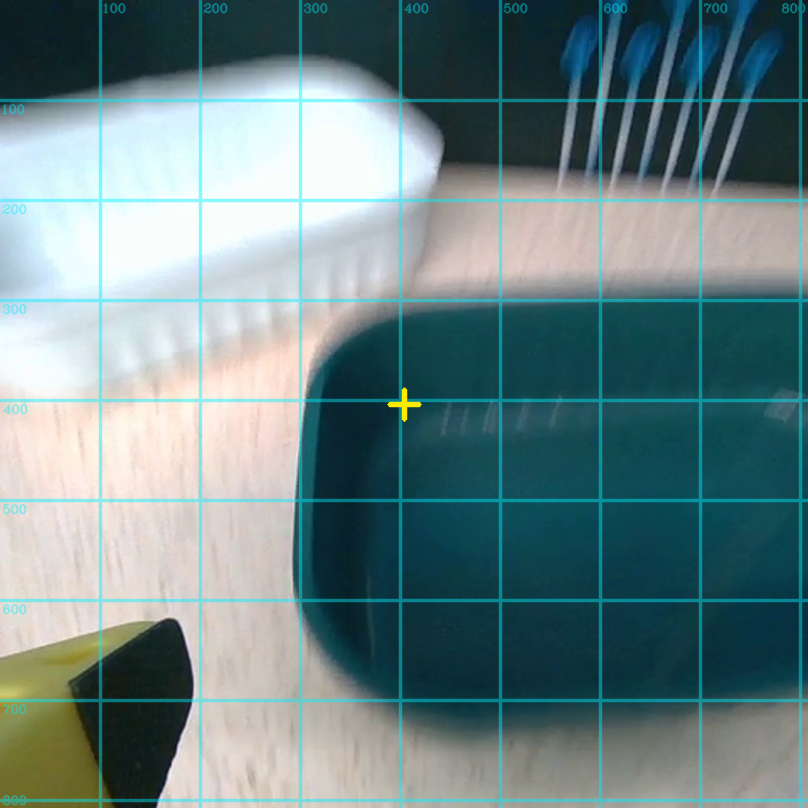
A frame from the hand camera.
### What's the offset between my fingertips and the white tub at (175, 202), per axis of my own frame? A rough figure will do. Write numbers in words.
left by two hundred one millimetres, up by nine millimetres, forward by three hundred forty-nine millimetres

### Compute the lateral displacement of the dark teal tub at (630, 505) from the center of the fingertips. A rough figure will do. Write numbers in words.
right by fifty-three millimetres

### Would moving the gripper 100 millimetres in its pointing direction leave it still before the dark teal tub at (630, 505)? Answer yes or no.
yes

